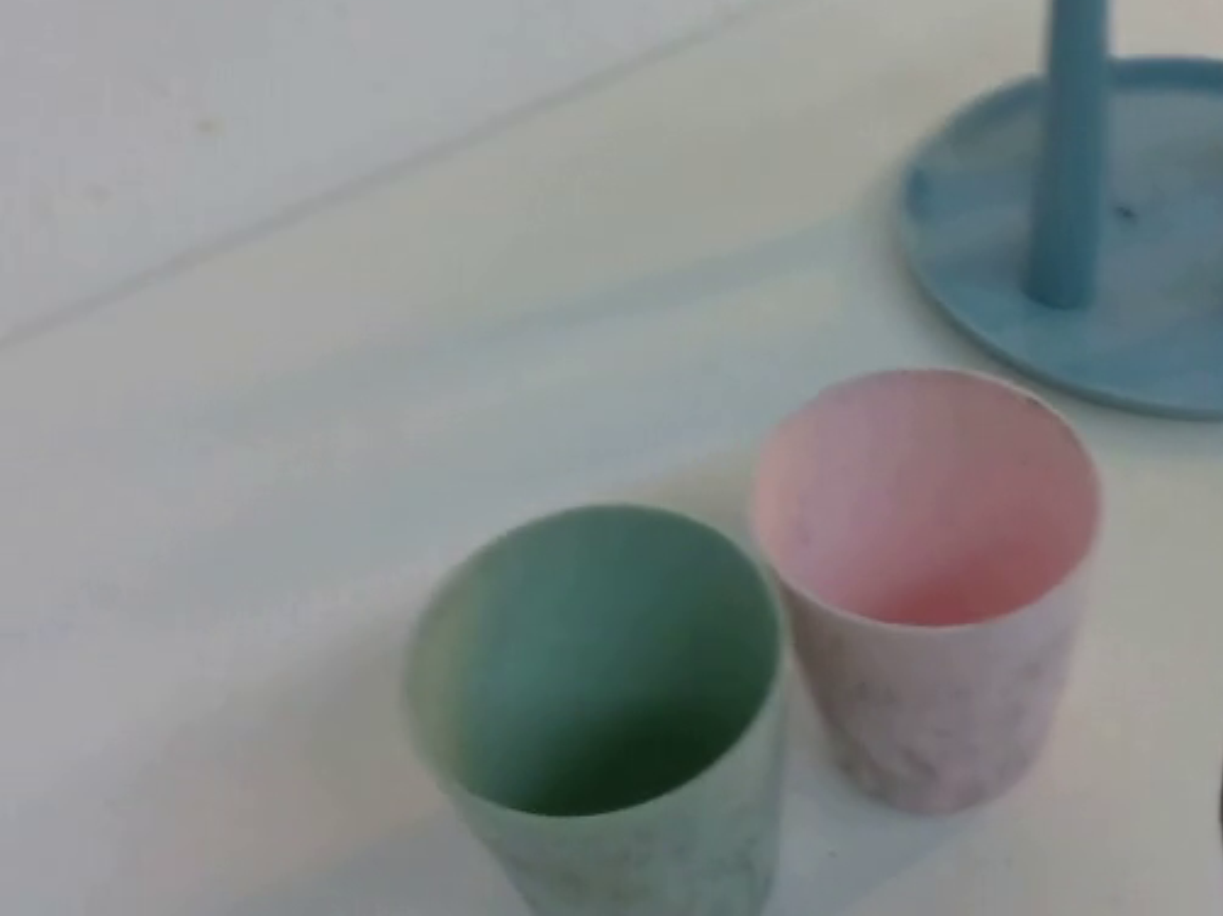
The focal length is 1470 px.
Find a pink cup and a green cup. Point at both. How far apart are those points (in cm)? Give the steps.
Pink cup: at (929, 500), depth ~ 35.9 cm
Green cup: at (598, 702), depth ~ 34.7 cm
Offset in the image plane ~ 9.2 cm
Depth offset = 35.9 - 34.7 = 1.2 cm
Distance = sqrt(offset in the image plane**2 + depth offset**2) = sqrt(9.2**2 + 1.2**2) = 9.3 cm
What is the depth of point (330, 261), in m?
0.534
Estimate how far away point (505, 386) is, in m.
0.479
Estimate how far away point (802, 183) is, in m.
0.546
